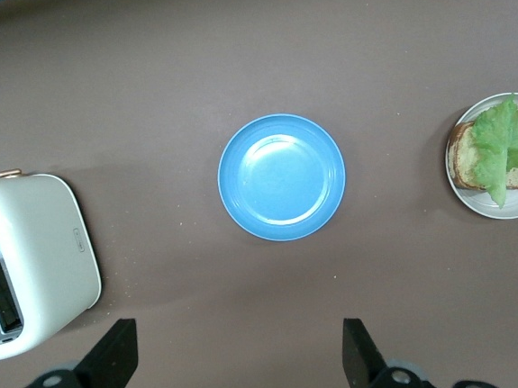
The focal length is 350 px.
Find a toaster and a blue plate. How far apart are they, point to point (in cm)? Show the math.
Toaster: pixel (35, 266), depth: about 42.7 cm
Blue plate: pixel (281, 169), depth: about 55.7 cm
Offset in the image plane: about 33.5 cm
Depth offset = 55.7 - 42.7 = 13.0 cm
Distance = sqrt(offset in the image plane^2 + depth offset^2) = sqrt(33.5^2 + 13.0^2) = 35.9 cm
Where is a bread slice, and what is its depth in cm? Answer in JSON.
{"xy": [463, 156], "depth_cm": 52.0}
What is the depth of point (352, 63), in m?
0.552
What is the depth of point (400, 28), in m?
0.547
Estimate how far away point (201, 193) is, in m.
0.569
